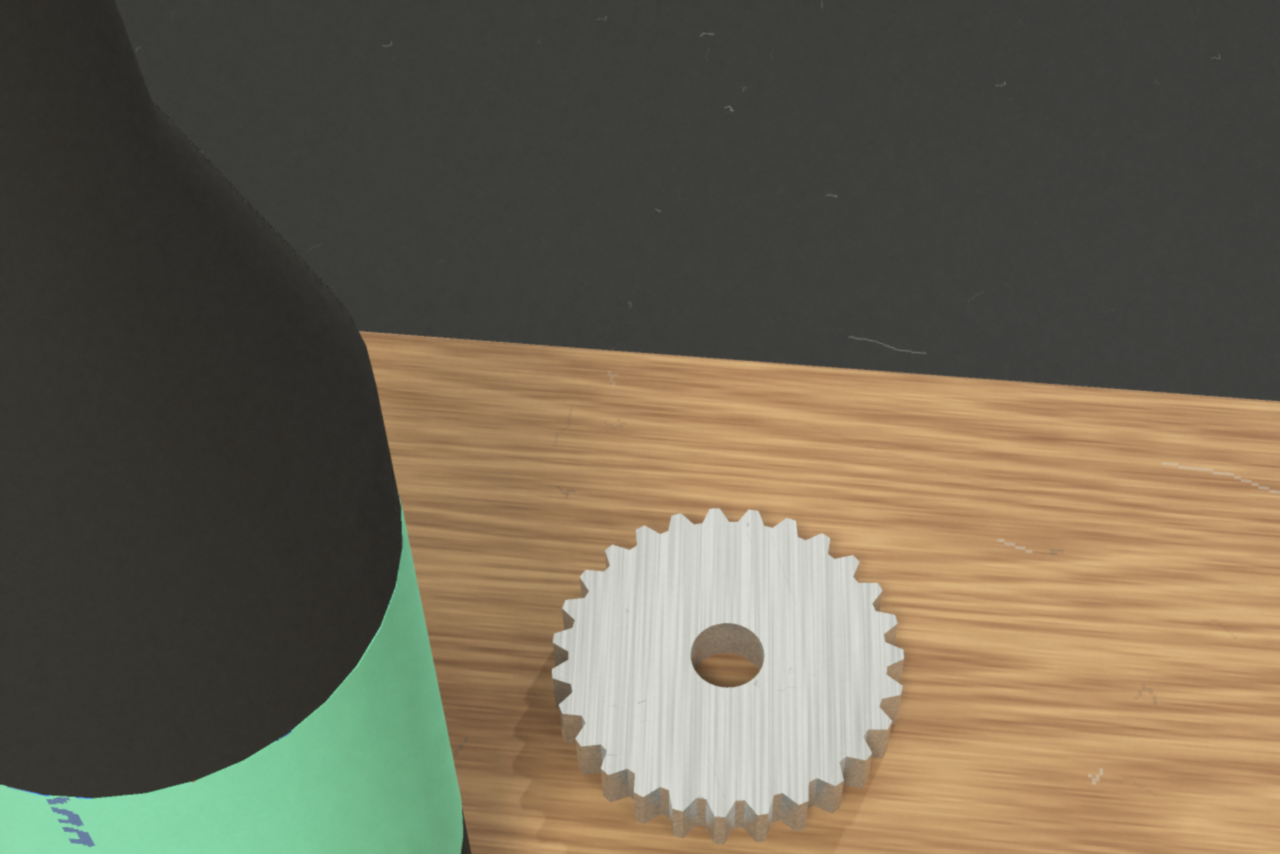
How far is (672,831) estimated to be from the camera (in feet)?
1.096

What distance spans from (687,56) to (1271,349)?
1.321 feet

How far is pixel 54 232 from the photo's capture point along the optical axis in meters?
0.170

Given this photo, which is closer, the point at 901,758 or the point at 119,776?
the point at 119,776

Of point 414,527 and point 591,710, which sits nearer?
point 591,710

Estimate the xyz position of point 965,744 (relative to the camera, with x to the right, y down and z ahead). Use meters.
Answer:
(0.054, 0.052, 0.343)

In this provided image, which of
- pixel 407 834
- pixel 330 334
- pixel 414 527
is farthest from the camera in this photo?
pixel 414 527

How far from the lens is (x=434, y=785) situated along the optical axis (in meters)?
0.265

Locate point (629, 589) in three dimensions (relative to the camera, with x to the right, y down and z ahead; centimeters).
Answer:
(-0.2, 2.7, 35.0)

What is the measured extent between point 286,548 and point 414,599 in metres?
0.042

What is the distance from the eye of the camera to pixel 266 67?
1.314 meters

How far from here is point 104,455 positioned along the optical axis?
7.20 inches

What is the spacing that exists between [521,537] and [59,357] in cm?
19.6

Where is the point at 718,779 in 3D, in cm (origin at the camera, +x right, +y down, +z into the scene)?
(1.2, 5.6, 32.9)

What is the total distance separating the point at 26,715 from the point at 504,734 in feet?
0.500

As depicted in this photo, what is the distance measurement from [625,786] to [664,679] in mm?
18

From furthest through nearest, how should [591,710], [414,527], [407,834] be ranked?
[414,527]
[591,710]
[407,834]

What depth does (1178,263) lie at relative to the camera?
1.205 metres

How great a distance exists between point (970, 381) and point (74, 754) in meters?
0.219

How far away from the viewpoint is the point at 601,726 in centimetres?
33.5

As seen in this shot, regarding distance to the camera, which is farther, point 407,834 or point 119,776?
point 407,834

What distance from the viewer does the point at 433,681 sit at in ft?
0.852

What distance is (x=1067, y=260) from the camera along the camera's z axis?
3.965ft
